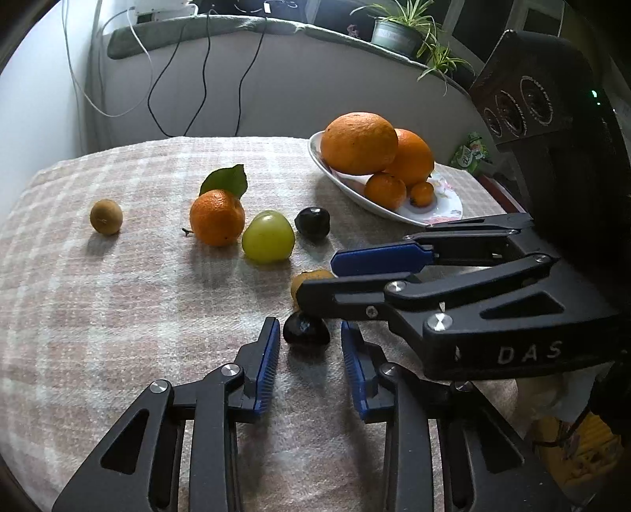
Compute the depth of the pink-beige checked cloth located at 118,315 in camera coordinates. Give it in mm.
Approximately 105 millimeters
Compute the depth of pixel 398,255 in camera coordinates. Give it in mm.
Approximately 123 millimeters
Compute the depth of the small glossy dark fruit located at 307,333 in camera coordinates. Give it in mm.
Approximately 110 millimeters
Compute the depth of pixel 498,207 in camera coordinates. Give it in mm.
Approximately 366 millimeters
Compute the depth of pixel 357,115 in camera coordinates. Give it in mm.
Approximately 191 millimeters
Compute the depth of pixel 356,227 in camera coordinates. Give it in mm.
Approximately 203 millimeters
